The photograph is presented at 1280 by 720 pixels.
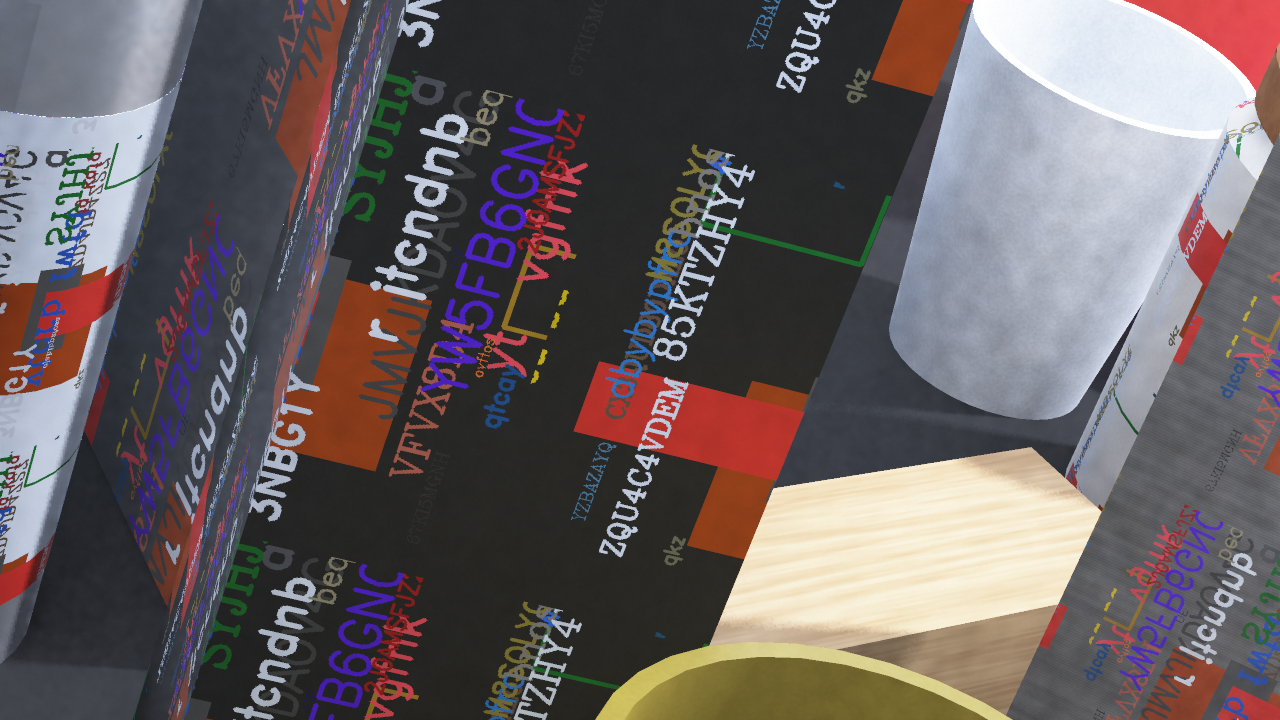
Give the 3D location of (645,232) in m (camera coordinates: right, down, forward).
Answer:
(0.001, -0.016, 0.424)

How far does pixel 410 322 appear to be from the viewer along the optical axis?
429 millimetres

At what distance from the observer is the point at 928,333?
2.440 ft

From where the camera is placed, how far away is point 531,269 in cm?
42.6

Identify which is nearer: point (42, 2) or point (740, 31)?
point (740, 31)

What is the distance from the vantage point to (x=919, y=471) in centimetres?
64.5

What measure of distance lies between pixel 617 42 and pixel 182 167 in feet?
0.638

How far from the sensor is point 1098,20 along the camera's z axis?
2.475 ft

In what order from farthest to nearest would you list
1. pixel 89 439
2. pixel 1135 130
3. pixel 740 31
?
pixel 1135 130, pixel 89 439, pixel 740 31

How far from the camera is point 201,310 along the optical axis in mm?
579

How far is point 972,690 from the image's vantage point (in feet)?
2.034

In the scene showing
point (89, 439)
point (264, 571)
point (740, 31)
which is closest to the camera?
point (740, 31)

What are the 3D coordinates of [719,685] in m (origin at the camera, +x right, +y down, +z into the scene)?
(0.010, 0.042, 0.428)

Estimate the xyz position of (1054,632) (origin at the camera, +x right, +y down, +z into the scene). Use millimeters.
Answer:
(70, 46, 563)

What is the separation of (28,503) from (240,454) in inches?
3.12

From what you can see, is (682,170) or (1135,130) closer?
(682,170)

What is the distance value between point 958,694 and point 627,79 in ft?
0.302

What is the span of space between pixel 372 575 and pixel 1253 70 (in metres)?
0.410

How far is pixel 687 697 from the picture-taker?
425 millimetres

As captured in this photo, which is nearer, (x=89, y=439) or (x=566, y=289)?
(x=566, y=289)

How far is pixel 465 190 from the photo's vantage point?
0.420m

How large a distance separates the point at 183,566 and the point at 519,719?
80mm
